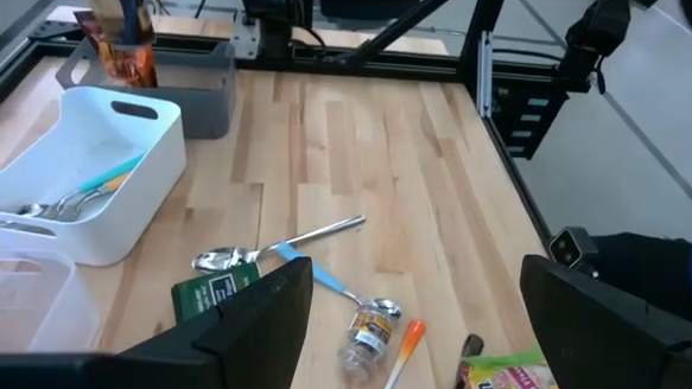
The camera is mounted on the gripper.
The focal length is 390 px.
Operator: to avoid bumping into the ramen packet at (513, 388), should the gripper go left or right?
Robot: left
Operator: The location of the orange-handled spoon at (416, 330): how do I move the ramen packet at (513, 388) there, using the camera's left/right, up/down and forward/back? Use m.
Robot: 0.076 meters left, 0.026 meters up, 0.072 meters forward
